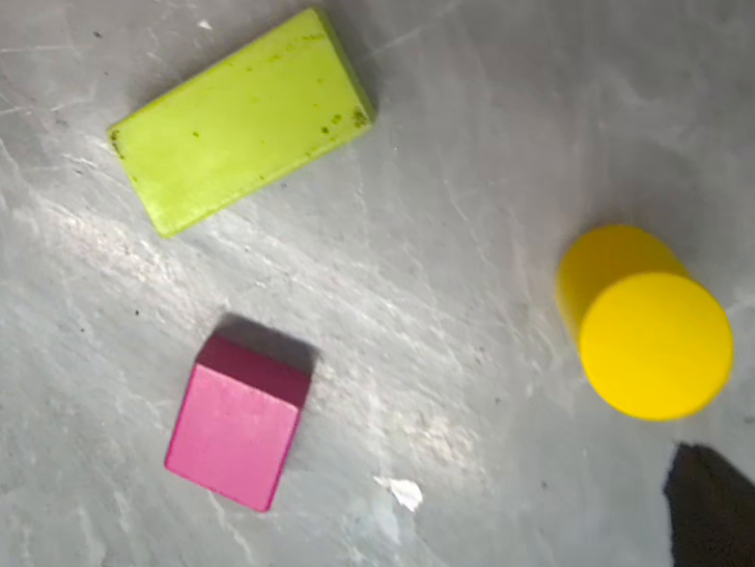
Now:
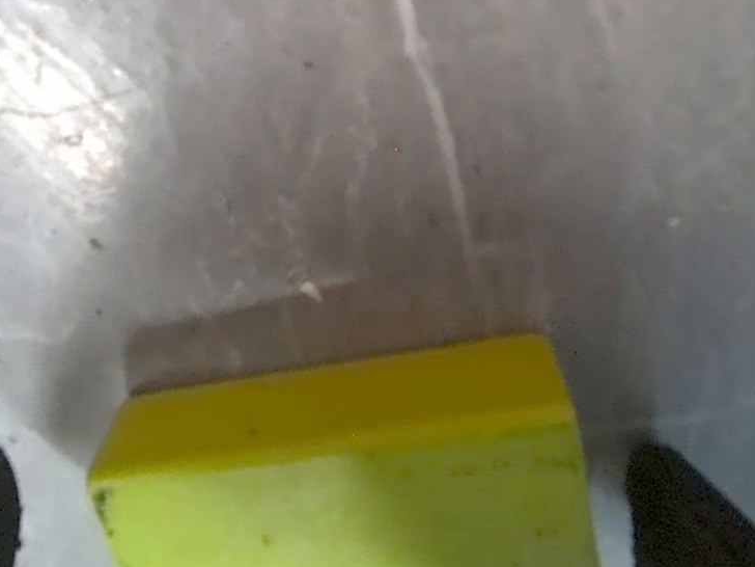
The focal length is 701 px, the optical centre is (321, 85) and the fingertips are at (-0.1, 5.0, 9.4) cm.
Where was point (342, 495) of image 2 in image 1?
[224, 93]
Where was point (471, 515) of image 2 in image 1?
[285, 82]
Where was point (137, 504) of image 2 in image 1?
[132, 133]
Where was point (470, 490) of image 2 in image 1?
[280, 68]
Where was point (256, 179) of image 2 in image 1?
out of view
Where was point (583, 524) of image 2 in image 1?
[339, 68]
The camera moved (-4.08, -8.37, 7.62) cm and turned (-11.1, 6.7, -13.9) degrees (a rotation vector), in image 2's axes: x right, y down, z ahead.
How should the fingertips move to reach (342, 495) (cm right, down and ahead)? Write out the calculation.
In image 1: (224, 93)
Lens distortion: small
Corrected for the turn = (224, 93) rotated by (11.1, -6.7, 13.9) degrees = (154, -80)
Disparity in y = -80 - 495 = -575 px
Pixels from centre = -80 - 85 = -165 px
Depth = (focal length * move down - pixels from centre * move ahead) / disparity = (701 * (-8.37) - (-165) * 7.62) / (-575) = (-5867.37 - (-1257.3)) / (-575) = -4610.07 / (-575) = 8.0 cm
Right of the camera: about 0.2 cm
Down from the camera: about 4.4 cm
Offset = (right, down, depth) - fingertips = (0.2, 4.4, 8.0) - (-0.1, 5.0, 9.4) = (0.3, -0.6, -1.4) cm
Between the fingers? maybe
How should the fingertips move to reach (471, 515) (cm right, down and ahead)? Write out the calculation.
In image 1: (285, 82)
Lens distortion: small
Corrected for the turn = (285, 82) rotated by (11.1, -6.7, 13.9) degrees = (220, -75)
Disparity in y = -75 - 515 = -590 px
Pixels from centre = -75 - 85 = -160 px
Depth = (focal length * move down - pixels from centre * move ahead) / disparity = (701 * (-8.37) - (-160) * 7.62) / (-590) = (-5867.37 - (-1219.2)) / (-590) = -4648.17 / (-590) = 7.9 cm
Right of the camera: about 1.7 cm
Down from the camera: about 4.5 cm
Offset = (right, down, depth) - fingertips = (1.7, 4.5, 7.9) - (-0.1, 5.0, 9.4) = (1.8, -0.5, -1.5) cm
Between the fingers? maybe
